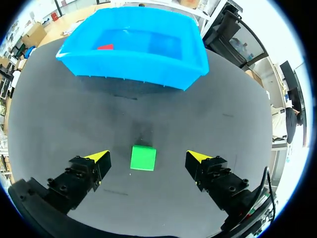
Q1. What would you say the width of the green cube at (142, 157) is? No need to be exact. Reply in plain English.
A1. I'd say 3 cm.

